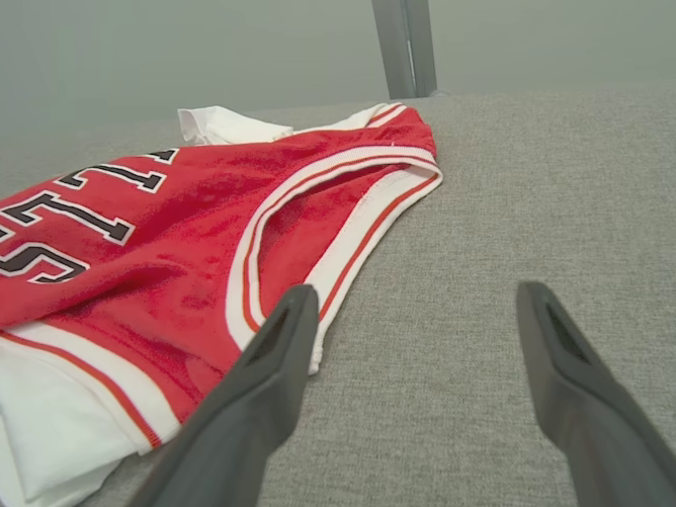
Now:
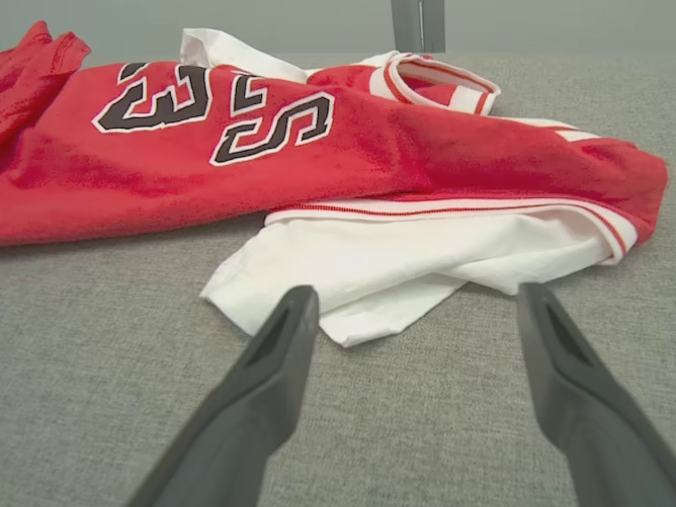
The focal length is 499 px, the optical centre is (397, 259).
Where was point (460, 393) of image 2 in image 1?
[469, 464]
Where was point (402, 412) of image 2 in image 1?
[411, 488]
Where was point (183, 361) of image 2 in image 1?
hidden
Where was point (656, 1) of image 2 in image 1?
[641, 23]
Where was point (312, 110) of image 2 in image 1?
moved
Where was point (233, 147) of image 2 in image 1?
moved
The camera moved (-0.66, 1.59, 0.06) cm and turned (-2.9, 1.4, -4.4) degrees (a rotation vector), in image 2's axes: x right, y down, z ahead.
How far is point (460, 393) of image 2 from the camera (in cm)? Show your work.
Match in image 1: (469, 464)
Lens distortion: small
Corrected for the turn = (469, 464) rotated by (2.9, -1.4, 4.4) degrees = (441, 439)
Disparity in y = 439 - 393 = 46 px
Pixels from centre = 439 - 259 = 180 px
Depth = (focal length · move down - pixels from centre · move ahead) / disparity = (499 · 1.59 - 180 · 0.06) / 46 = (793.41 - 10.8) / 46 = 782.61 / 46 = 17.0 cm
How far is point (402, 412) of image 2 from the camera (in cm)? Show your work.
Match in image 1: (411, 488)
Lens distortion: small
Corrected for the turn = (411, 488) rotated by (2.9, -1.4, 4.4) degrees = (382, 458)
Disparity in y = 458 - 412 = 46 px
Pixels from centre = 458 - 259 = 199 px
Depth = (focal length · move down - pixels from centre · move ahead) / disparity = (499 · 1.59 - 199 · 0.06) / 46 = (793.41 - 11.94) / 46 = 781.47 / 46 = 17.0 cm
